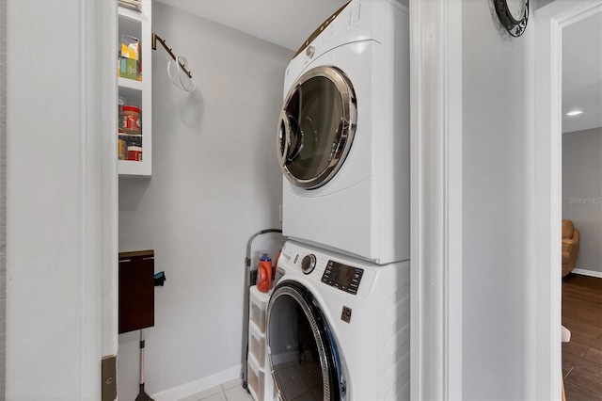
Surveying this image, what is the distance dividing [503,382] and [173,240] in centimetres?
178

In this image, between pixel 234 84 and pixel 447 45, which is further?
pixel 234 84

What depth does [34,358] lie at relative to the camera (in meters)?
0.30

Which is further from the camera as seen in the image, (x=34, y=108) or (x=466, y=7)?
(x=466, y=7)

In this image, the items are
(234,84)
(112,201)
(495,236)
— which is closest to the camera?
(112,201)

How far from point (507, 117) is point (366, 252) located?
0.77 m

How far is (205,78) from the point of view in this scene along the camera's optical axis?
1.69 meters

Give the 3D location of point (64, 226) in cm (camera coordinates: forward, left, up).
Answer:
(31, 30, -3)

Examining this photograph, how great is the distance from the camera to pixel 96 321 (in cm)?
34

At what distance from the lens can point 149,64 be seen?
1.27m

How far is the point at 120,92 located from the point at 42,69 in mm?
1232

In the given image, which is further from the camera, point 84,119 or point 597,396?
point 597,396

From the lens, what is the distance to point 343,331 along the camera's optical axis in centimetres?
85

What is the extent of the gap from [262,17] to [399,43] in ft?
3.79

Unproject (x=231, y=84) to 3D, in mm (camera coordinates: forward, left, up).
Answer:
(1790, 501, 841)

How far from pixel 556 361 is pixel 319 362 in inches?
40.3

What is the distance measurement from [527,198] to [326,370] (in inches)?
42.8

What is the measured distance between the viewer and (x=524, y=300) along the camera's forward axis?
1.06 m

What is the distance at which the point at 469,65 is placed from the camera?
2.60ft

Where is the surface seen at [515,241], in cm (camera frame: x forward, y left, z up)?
(100, -87, -17)

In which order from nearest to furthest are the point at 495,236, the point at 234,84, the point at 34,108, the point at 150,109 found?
the point at 34,108
the point at 495,236
the point at 150,109
the point at 234,84

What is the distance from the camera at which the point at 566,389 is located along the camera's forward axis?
5.14 feet

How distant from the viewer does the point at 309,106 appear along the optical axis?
113 centimetres
